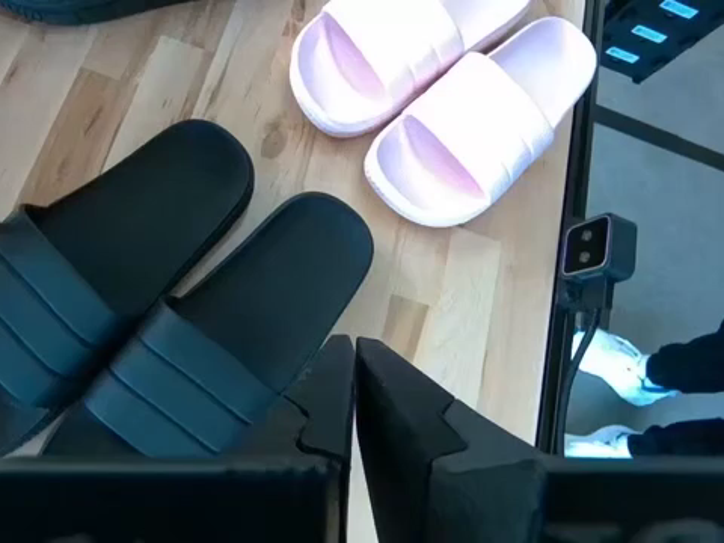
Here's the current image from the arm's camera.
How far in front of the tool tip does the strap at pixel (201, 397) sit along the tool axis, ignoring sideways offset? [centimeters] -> 13.1 centimeters ahead.
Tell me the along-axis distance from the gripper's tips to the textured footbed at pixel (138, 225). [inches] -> Around 7.9 inches forward.
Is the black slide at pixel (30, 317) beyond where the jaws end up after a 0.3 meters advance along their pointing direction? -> no
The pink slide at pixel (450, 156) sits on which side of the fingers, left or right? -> Easy: right.
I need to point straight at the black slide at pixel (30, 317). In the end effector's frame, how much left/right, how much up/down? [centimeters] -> You'd move 16.3 centimeters left and 5.4 centimeters down.
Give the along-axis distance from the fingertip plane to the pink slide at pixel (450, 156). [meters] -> Looks like 0.285 meters.
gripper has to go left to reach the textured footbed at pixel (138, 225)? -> yes
